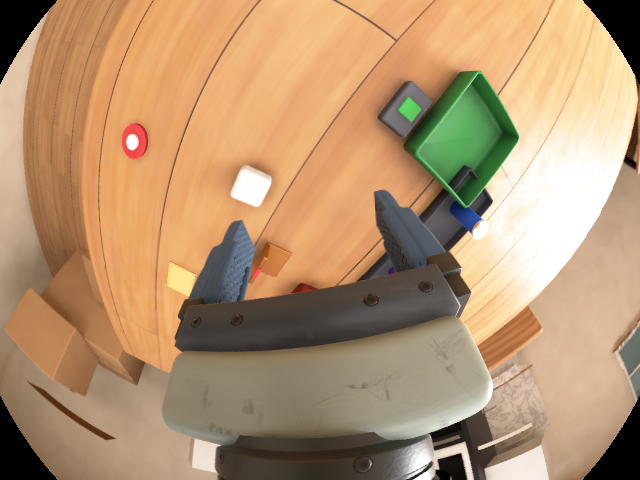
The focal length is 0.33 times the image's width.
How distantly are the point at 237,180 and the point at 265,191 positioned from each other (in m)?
0.032

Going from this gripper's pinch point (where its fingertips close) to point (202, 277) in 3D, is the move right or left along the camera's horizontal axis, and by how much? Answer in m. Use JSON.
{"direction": "left", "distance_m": 0.055}

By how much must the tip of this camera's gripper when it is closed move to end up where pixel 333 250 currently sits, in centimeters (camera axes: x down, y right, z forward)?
(2.8, 2.5, 13.7)

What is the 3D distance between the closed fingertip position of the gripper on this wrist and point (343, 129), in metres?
0.115

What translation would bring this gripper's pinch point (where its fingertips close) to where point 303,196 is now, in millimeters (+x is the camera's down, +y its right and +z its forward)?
(-36, -12, 89)

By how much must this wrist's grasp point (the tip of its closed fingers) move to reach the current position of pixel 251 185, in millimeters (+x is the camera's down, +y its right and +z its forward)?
(-42, -63, 54)

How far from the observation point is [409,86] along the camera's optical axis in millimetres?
158

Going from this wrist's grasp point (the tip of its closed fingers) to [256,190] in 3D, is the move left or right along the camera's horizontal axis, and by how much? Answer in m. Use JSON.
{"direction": "left", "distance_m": 0.059}

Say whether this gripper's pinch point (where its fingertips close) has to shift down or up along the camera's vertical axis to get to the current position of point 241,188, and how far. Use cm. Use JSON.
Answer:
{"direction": "up", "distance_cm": 4.0}

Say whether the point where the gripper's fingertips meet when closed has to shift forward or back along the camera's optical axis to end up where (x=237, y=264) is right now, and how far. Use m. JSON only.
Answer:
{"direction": "back", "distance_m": 0.027}

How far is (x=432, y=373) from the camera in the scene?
38 mm

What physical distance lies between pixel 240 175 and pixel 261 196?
32 millimetres

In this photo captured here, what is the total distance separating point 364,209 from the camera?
10.06 inches

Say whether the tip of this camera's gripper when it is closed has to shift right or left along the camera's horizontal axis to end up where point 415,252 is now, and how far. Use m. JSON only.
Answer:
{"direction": "right", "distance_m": 0.048}

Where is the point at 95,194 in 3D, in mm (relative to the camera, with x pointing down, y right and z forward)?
(-73, -361, 202)

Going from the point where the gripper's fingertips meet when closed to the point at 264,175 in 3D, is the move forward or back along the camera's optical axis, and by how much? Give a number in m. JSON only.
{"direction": "forward", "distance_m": 0.059}

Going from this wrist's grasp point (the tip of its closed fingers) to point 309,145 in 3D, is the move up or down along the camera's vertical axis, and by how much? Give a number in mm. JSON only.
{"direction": "up", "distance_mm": 85}

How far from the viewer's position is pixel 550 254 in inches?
13.82

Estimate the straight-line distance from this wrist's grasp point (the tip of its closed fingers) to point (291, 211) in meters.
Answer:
0.105

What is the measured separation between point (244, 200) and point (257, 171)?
3.4 cm
